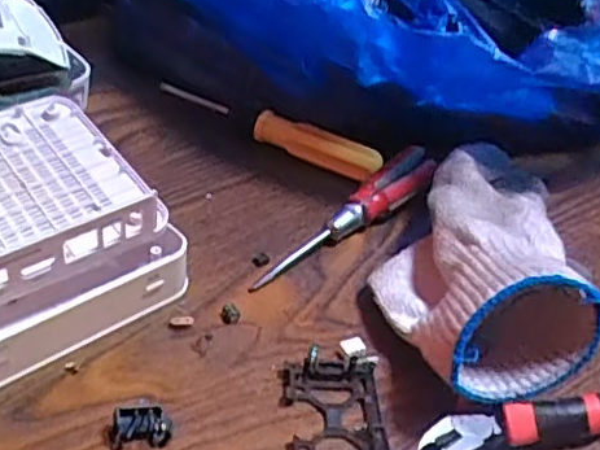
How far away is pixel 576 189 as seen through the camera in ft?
1.502

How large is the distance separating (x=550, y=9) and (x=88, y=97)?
307mm

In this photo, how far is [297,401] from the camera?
319 mm

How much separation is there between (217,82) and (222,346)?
0.206m

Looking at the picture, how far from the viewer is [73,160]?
379mm

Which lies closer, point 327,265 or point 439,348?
point 439,348

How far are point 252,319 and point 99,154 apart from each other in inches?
4.58

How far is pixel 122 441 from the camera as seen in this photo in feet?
0.958

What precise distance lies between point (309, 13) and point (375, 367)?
0.186 meters

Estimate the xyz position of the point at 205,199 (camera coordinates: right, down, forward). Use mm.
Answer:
(-53, -14, 422)

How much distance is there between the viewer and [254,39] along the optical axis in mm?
446

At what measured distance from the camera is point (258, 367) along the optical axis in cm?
33.1

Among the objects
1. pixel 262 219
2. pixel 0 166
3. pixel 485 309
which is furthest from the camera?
pixel 262 219

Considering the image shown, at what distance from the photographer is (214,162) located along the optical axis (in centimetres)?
44.5

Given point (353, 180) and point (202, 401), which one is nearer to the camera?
point (202, 401)

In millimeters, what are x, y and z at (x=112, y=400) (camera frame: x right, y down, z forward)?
(-77, 72, 309)

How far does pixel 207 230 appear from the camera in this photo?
1.316ft

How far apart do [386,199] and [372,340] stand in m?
0.089

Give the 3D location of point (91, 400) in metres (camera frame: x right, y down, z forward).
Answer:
(-0.086, 0.072, 0.308)

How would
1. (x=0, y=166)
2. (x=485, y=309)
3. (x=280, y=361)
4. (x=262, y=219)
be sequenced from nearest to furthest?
(x=485, y=309), (x=280, y=361), (x=0, y=166), (x=262, y=219)

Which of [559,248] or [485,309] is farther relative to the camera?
[559,248]

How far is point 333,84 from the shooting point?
0.426m
